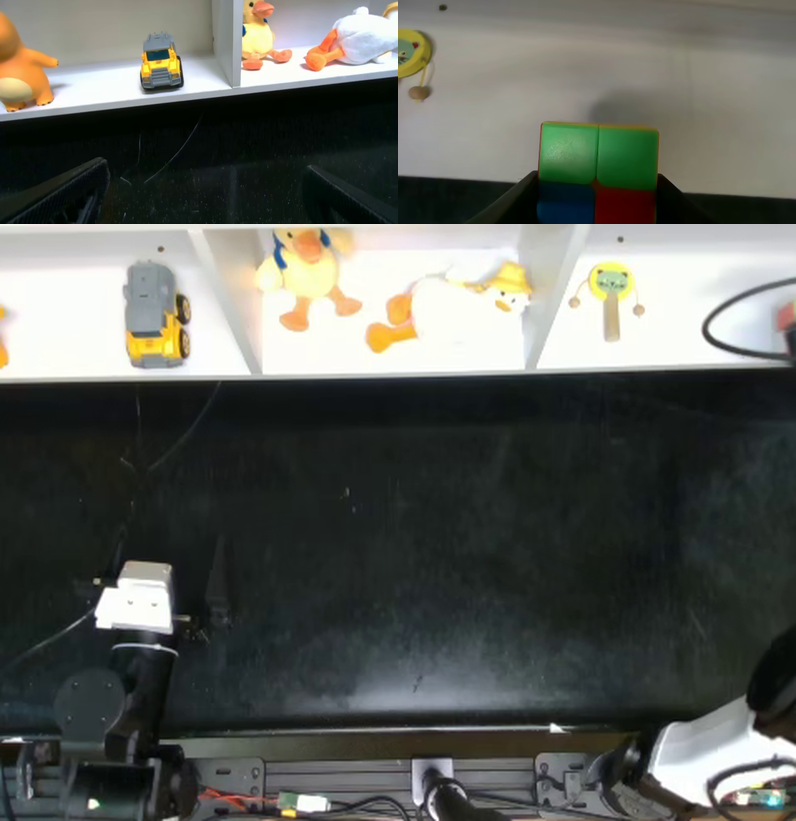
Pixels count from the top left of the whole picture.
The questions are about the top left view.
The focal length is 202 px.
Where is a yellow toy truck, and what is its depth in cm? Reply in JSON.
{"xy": [160, 62], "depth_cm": 28.5}
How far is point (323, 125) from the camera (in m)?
0.349
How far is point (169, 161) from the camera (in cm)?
31.0
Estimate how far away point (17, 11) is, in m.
0.394
